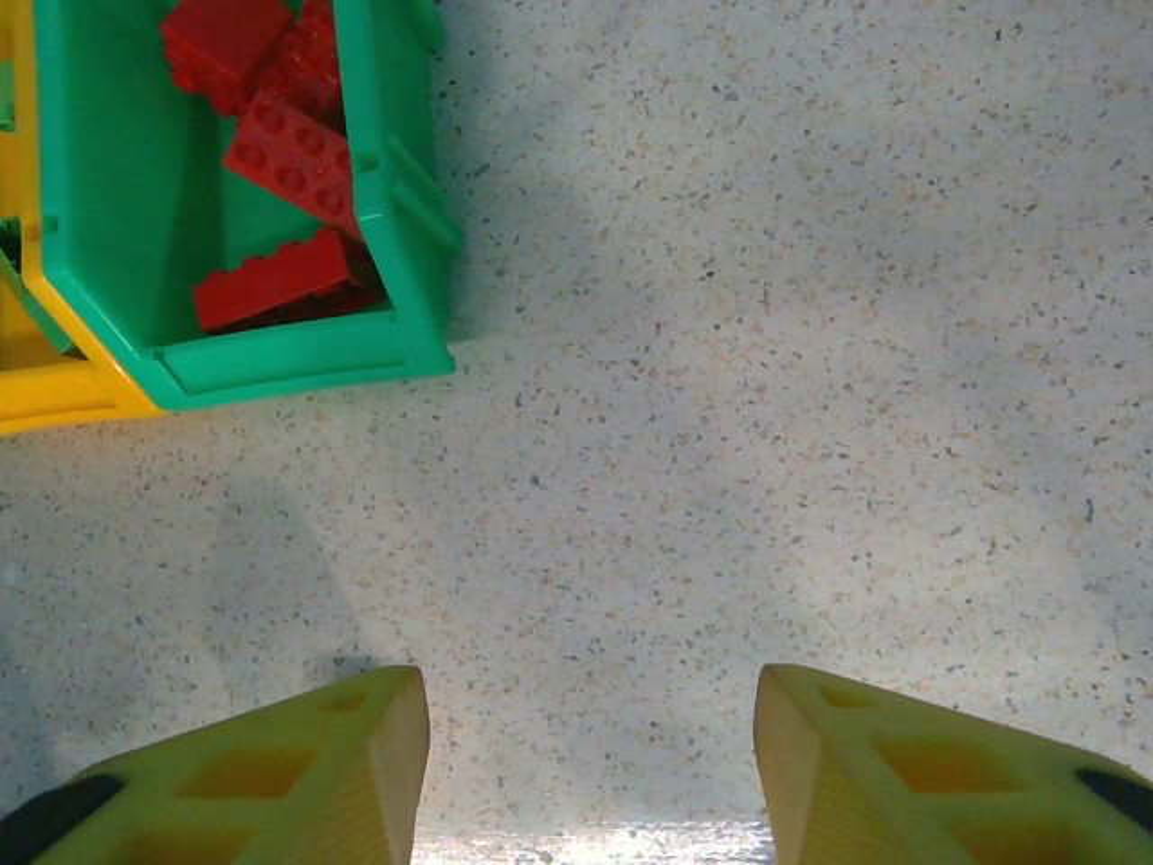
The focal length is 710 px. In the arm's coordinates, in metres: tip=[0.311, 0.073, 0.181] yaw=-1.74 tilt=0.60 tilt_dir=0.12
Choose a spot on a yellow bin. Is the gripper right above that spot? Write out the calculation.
Yellow bin: pixel (49, 388)
Going straight down, the gripper lands at: (679, 583)
Error right in the picture ≈ -0.238 m
Error up in the picture ≈ 0.077 m
Picture right, in the arm's axes = (cos(yaw), sin(yaw)) = (cos(-1.74), sin(-1.74)) = (-0.168, -0.986)
Picture up, in the arm's axes = (-sin(yaw), cos(yaw)) = (0.986, -0.168)
Move = error right × picture right + error up × picture up = -0.238 × (-0.168, -0.986) + 0.077 × (0.986, -0.168) = (0.116, 0.222) m
Goal = tip + move = (0.311, 0.073) + (0.116, 0.222) = (0.427, 0.295) m
Distance to move = √(0.116² + 0.222²) = 0.250 m
Lined up (within 0.02 m)? 0.250 ≥ 0.02, so no
